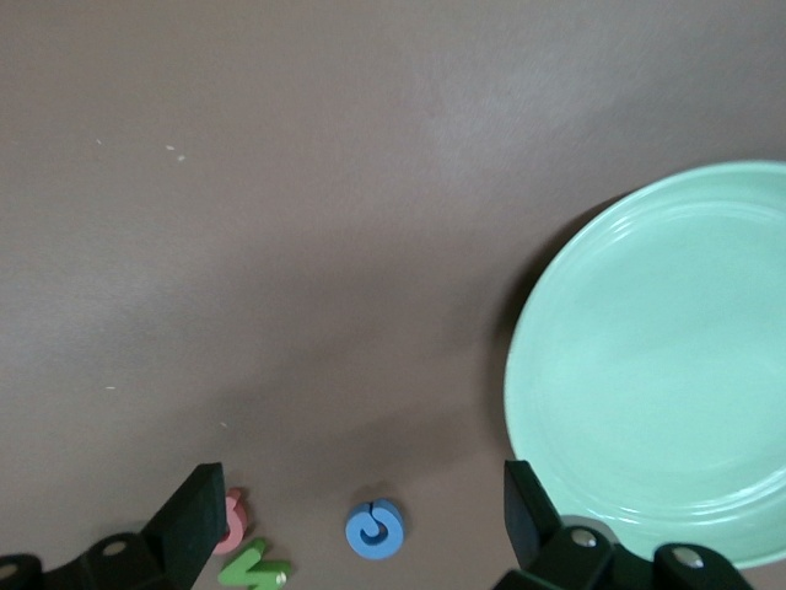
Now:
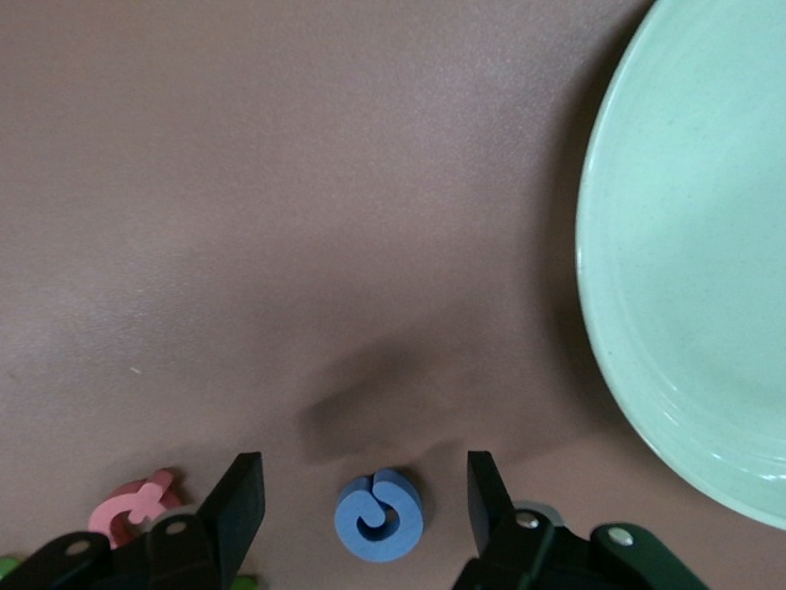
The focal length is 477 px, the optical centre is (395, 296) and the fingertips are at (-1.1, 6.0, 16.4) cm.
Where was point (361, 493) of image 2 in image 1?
[364, 513]
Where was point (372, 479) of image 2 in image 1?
[372, 505]
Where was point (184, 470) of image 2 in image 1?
[249, 489]
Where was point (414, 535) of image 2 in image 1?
[397, 543]
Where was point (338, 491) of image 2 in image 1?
[348, 511]
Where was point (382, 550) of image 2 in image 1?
[376, 551]
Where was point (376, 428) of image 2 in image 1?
[376, 471]
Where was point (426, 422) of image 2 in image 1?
[408, 468]
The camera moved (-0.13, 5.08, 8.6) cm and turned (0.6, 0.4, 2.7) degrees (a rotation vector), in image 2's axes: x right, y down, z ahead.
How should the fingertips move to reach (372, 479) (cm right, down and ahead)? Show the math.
Match in image 1: (372, 505)
Lens distortion: small
Without the rotation = (372, 505) rotated by (-0.6, -0.4, -2.7) degrees = (379, 512)
Shift in y = 512 - 479 = 33 px
Pixels from centre = 512 - 296 = 216 px
Depth = (focal length * move down - pixels from centre * move ahead) / shift = (477 * 5.08 - 216 * 8.6) / 33 = (2423.16 - 1857.6) / 33 = 565.56 / 33 = 17.1 cm
Right of the camera = (x - centre x) * depth / focal length = (372 - 395) * 17.1 / 477 = -0.8 cm
Down from the camera = (y - centre y) * depth / focal length = (479 - 296) * 17.1 / 477 = 6.6 cm
Offset = (right, down, depth) - fingertips = (-0.8, 6.6, 17.1) - (-1.1, 6.0, 16.4) = (0.3, 0.6, 0.7) cm
Between the fingers? maybe
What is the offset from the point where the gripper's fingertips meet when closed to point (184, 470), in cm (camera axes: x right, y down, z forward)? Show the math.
Match in image 1: (249, 489)
Lens distortion: small
Without the rotation = (249, 489) rotated by (-0.6, -0.4, -2.7) degrees = (254, 502)
Shift in x = 254 - 184 = 70 px
Pixels from centre = 254 - 395 = -141 px
Depth = (focal length * move right - pixels from centre * move ahead) / shift = (477 * (-0.13) - (-141) * 8.6) / 70 = (-62.01 - (-1212.6)) / 70 = 1150.59 / 70 = 16.4 cm
Right of the camera = (x - centre x) * depth / focal length = (184 - 395) * 16.4 / 477 = -7.3 cm
Down from the camera = (y - centre y) * depth / focal length = (470 - 296) * 16.4 / 477 = 6.0 cm
Offset = (right, down, depth) - fingertips = (-7.3, 6.0, 16.4) - (-1.1, 6.0, 16.4) = (-6.2, 0.0, 0.0) cm
Between the fingers? no
